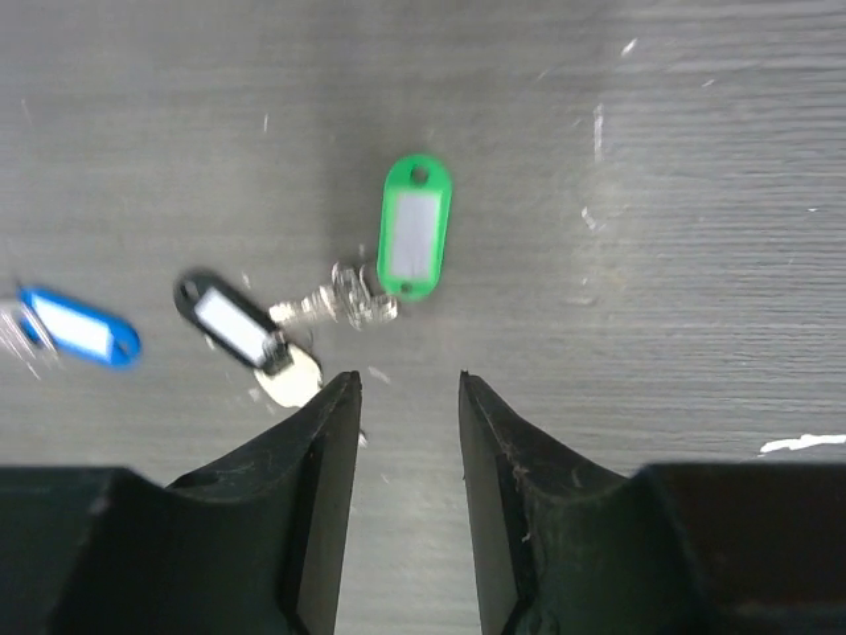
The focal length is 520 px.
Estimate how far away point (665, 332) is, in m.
0.19
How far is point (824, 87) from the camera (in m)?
0.15
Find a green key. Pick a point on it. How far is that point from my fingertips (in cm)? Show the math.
Where the fingertips would meet: pixel (408, 385), depth: about 14.9 cm
Green key: pixel (414, 226), depth: about 17.5 cm
Forward = object depth - fingertip depth = 17.5 - 14.9 = 2.6 cm
Right of the fingertips: about 0.2 cm
Down from the fingertips: about -5.0 cm
Total distance = sqrt(forward^2 + right^2 + down^2) = sqrt(2.6^2 + 0.2^2 + (-5.0)^2) = 5.6 cm
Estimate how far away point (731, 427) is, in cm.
20.3
